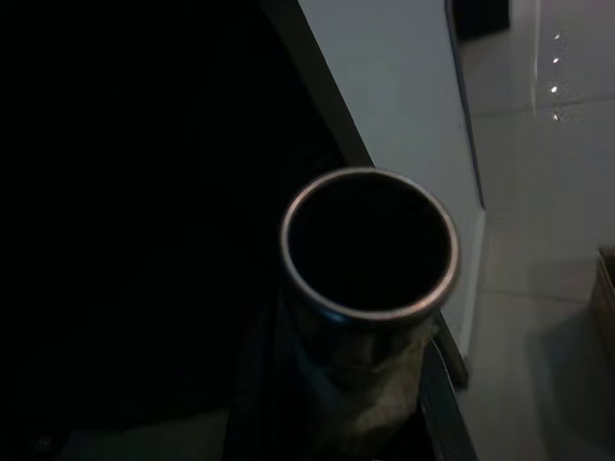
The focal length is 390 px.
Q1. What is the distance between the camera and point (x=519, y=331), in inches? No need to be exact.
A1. Somewhere near 30 inches.

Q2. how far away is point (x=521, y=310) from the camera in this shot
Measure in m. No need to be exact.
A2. The camera is 0.79 meters from point (x=521, y=310).

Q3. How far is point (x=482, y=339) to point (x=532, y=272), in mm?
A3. I'd say 181 millimeters.

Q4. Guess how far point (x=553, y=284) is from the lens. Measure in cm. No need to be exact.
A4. 79 centimeters or so.

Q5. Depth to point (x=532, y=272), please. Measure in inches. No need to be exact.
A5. Roughly 32 inches from the viewpoint.

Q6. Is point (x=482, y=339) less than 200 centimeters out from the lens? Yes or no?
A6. Yes

